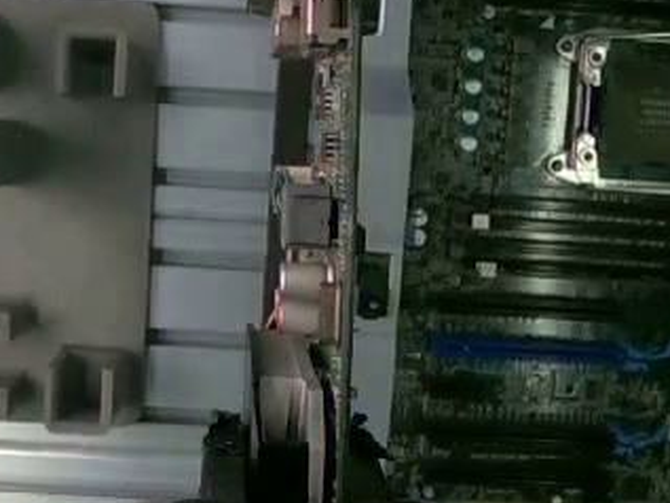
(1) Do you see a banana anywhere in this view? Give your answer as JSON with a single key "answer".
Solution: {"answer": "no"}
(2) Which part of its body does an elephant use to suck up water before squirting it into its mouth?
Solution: An elephant uses its trunk to suck up water.
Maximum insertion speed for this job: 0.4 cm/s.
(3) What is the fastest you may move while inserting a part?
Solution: You may move at up to 0.4 cm/s while inserting a part.
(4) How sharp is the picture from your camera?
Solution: Somewhat blurry and low-resolution.
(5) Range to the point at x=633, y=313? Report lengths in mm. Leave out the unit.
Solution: 417
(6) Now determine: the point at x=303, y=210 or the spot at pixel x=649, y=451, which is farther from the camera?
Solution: spot at pixel x=649, y=451
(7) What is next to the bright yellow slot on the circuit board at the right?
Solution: The slot is blue, not yellow.
